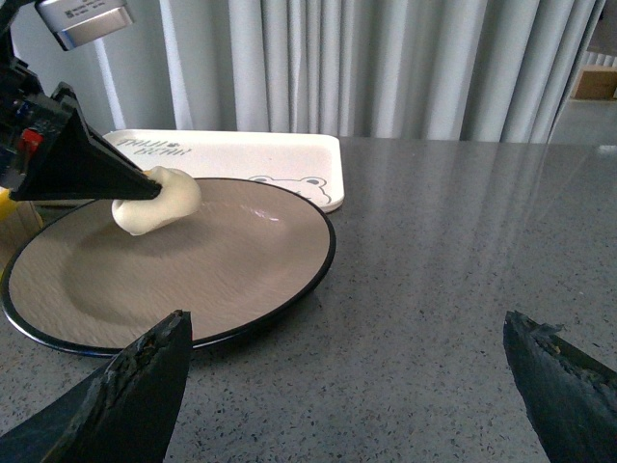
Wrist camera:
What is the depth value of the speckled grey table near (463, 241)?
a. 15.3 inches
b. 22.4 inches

a. 15.3 inches

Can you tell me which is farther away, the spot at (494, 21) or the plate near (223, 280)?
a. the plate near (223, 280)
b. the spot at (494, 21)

b. the spot at (494, 21)

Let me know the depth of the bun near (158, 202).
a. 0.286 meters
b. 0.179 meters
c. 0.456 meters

a. 0.286 meters

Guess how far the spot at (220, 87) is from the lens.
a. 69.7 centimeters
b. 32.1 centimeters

a. 69.7 centimeters

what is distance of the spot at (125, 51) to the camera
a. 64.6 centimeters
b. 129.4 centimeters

a. 64.6 centimeters

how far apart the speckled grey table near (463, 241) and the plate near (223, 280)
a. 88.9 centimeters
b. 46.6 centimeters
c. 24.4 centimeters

c. 24.4 centimeters

